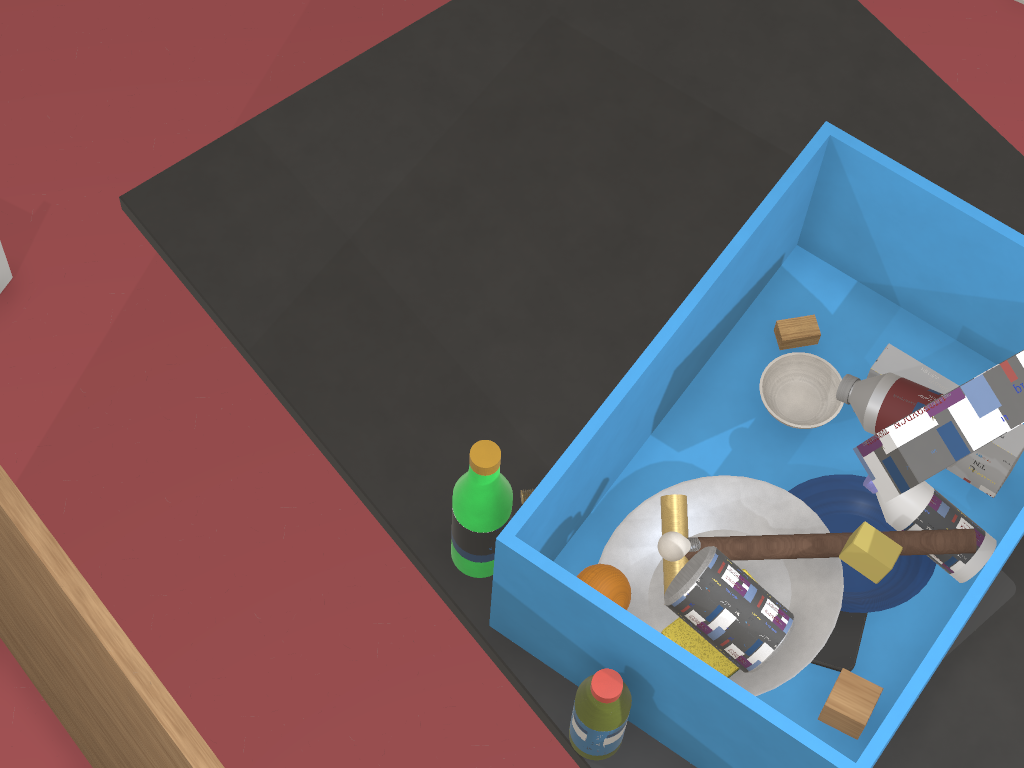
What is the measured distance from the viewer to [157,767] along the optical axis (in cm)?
190.4

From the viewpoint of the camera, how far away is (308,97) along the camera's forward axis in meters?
2.426

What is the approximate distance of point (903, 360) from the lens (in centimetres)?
217.0

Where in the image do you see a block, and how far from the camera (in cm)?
[870, 552], 201.5 cm

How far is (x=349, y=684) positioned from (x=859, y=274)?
0.914m

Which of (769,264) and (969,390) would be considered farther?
(769,264)

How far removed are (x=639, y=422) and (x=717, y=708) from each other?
35.5cm

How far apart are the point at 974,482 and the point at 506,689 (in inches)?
31.66

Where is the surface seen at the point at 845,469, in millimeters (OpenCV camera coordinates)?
(361, 92, 2215)

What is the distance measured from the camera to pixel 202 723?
8.900ft

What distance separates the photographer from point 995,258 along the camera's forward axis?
214.4 centimetres

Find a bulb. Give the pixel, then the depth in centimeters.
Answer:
(676, 546), 202.8 centimeters

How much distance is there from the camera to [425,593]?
2813mm

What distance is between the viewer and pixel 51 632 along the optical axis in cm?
203.8

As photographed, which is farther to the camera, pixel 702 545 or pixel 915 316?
pixel 915 316

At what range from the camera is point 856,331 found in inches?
90.48

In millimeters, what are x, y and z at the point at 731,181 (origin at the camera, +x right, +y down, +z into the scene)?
(256, -237, 2392)

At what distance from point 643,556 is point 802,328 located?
33.3 centimetres
